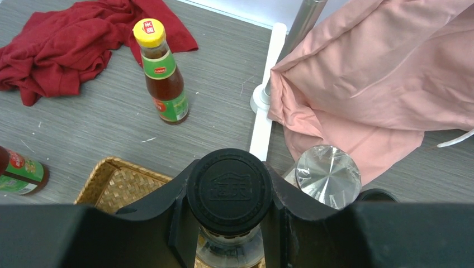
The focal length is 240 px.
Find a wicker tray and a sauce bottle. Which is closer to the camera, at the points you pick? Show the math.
Wicker tray: at (121, 181), depth ≈ 37.5 cm
Sauce bottle: at (165, 83), depth ≈ 31.7 cm
Comparison: 31.7 < 37.5
Closer: sauce bottle
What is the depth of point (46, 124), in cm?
40.5
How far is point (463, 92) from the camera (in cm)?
28.0
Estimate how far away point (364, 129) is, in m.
0.423
